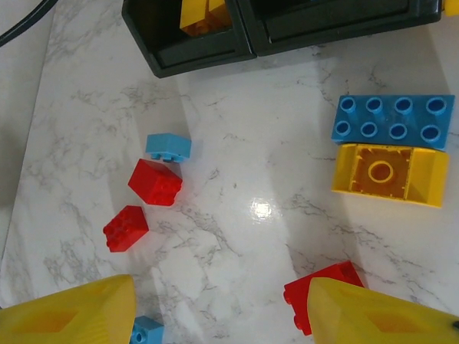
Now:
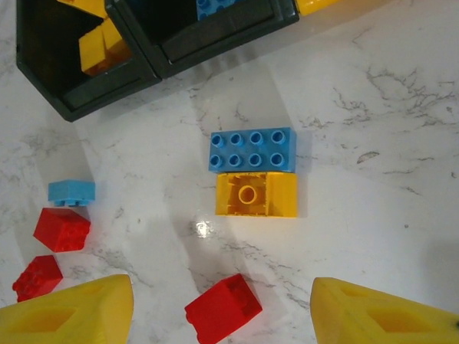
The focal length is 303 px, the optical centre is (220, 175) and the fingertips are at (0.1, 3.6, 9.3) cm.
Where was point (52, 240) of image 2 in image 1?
[146, 192]
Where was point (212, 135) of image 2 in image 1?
[341, 98]
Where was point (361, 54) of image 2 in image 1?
out of view
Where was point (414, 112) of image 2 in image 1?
out of view
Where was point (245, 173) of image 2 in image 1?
[381, 146]
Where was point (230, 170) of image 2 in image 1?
[361, 141]
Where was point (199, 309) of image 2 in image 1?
[300, 291]
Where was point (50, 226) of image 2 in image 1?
[145, 177]
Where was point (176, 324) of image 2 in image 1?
[264, 300]
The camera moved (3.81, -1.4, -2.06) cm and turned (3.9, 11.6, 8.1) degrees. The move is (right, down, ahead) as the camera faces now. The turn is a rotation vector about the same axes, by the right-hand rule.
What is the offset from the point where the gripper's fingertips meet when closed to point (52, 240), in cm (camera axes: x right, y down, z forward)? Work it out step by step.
Match in image 1: (146, 192)
Lens distortion: small
Without the rotation = (146, 192) rotated by (-3.9, -11.6, -8.1) degrees = (81, 231)
Parallax in x = 81 - 52 = 29 px
Pixels from centre = 81 - 220 = -139 px
Depth = (focal length * move right - pixels from centre * move ahead) / parallax = (303 * 3.81 - (-139) * (-2.06)) / 29 = (1154.43 - 286.34) / 29 = 868.09 / 29 = 29.9 cm
Right of the camera = (x - centre x) * depth / focal length = (52 - 220) * 29.9 / 303 = -16.6 cm
Down from the camera = (y - centre y) * depth / focal length = (240 - 175) * 29.9 / 303 = 6.4 cm
Offset = (right, down, depth) - fingertips = (-16.6, 6.4, 29.9) - (0.1, 3.6, 9.3) = (-16.7, 2.8, 20.6) cm
Would the fingertips close on that exact spot? no
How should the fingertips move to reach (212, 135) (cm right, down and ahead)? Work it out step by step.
Match in image 1: (341, 98)
Lens distortion: small
Without the rotation = (341, 98) rotated by (-3.9, -11.6, -8.1) degrees = (264, 112)
Parallax in x = 264 - 212 = 52 px
Pixels from centre = 264 - 220 = 44 px
Depth = (focal length * move right - pixels from centre * move ahead) / parallax = (303 * 3.81 - 44 * (-2.06)) / 52 = (1154.43 - (-90.64)) / 52 = 1245.07 / 52 = 23.9 cm
Right of the camera = (x - centre x) * depth / focal length = (212 - 220) * 23.9 / 303 = -0.6 cm
Down from the camera = (y - centre y) * depth / focal length = (135 - 175) * 23.9 / 303 = -3.2 cm
Offset = (right, down, depth) - fingertips = (-0.6, -3.2, 23.9) - (0.1, 3.6, 9.3) = (-0.7, -6.8, 14.6) cm
Would the fingertips close on that exact spot? no
